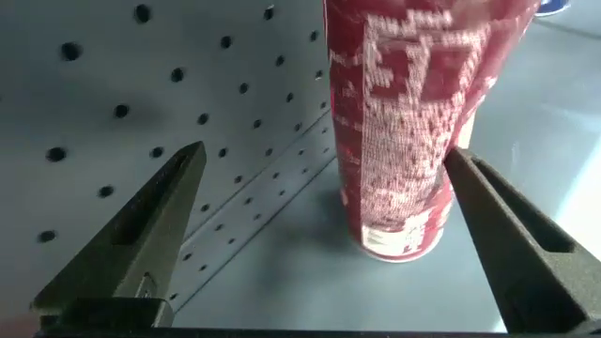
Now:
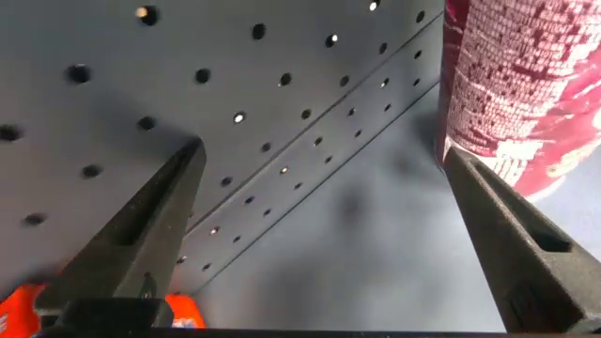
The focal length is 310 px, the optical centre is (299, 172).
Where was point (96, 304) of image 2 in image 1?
on the gripper
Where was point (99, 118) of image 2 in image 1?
[65, 189]
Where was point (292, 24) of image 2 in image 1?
[229, 113]
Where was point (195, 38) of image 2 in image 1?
[155, 125]
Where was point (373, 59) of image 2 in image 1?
[291, 135]
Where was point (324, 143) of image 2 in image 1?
[254, 201]
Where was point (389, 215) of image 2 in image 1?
[311, 260]
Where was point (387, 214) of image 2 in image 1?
[310, 260]
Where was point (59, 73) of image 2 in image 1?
[40, 154]
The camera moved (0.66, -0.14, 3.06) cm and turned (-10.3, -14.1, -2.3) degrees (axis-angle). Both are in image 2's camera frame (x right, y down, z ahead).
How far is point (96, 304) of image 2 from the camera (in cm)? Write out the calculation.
In image 1: it moves with the camera, so can't triangulate
Depth by eye ≈ 6.3 cm
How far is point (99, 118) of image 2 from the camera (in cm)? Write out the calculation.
In image 1: (65, 189)
Lens distortion: small
Without the rotation = (65, 189) rotated by (10.3, 14.1, 2.3) degrees = (167, 127)
Parallax in x = 167 - 99 = 68 px
Pixels from centre = 167 - 299 = -132 px
Depth = (focal length * move right - pixels from centre * move ahead) / parallax = (310 * 0.66 - (-132) * 3.06) / 68 = (204.6 - (-403.92)) / 68 = 608.52 / 68 = 8.9 cm
